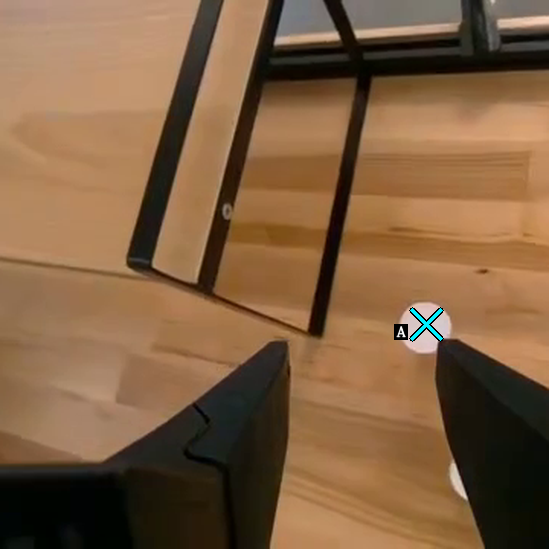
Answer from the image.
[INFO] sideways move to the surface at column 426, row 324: right by 4 centimeters
